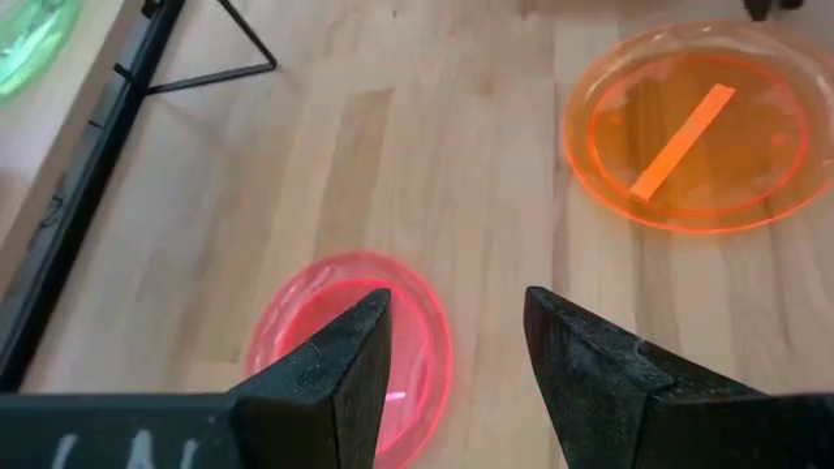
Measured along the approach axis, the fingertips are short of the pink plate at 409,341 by six inches.
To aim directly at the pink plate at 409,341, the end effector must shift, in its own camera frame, down.
